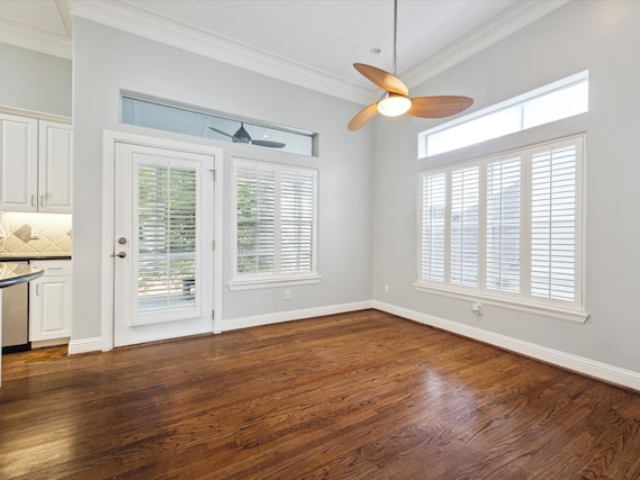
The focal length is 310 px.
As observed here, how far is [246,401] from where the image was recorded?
87.3 inches

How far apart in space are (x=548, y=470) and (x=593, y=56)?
3.16 metres

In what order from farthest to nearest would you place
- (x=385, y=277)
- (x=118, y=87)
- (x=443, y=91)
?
(x=385, y=277) > (x=443, y=91) > (x=118, y=87)

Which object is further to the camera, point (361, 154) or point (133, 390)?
point (361, 154)

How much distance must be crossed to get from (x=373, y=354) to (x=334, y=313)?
64.0 inches

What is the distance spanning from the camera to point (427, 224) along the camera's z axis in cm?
407

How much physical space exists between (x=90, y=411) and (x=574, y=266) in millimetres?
3943

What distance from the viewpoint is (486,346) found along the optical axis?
3.27m

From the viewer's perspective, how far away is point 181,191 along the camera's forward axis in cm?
356

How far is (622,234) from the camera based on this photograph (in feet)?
7.81

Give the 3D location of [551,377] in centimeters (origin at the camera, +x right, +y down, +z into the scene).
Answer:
(198, 117, 254)

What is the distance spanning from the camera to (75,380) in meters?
2.56

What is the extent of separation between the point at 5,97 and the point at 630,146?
6.09 meters

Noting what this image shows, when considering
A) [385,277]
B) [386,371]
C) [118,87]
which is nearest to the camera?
[386,371]

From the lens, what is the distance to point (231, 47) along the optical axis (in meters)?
3.74

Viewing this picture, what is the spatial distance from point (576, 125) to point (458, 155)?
118 cm

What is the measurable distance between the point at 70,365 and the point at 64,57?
11.4 feet

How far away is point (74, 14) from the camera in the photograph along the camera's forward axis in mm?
3083

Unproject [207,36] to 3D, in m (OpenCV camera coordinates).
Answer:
(-1.28, -2.33, 3.56)

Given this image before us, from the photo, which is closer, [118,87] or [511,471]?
[511,471]

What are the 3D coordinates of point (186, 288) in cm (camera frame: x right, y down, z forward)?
(-154, 56, 360)

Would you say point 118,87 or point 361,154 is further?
point 361,154

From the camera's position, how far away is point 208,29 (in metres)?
3.48
